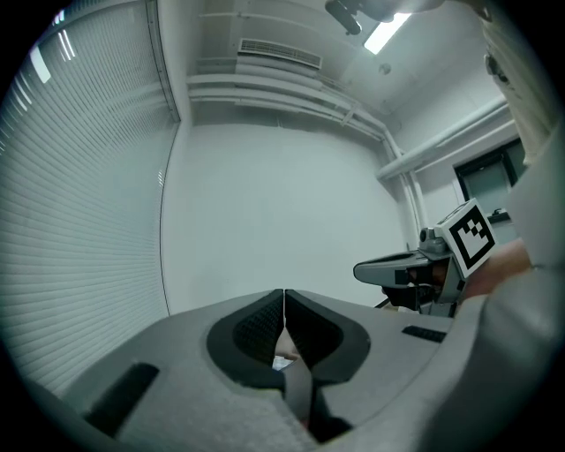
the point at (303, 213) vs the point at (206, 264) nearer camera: the point at (206, 264)
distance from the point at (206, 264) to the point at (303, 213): 1.03 m
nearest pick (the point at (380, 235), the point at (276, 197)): the point at (276, 197)
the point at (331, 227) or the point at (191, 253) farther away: the point at (331, 227)
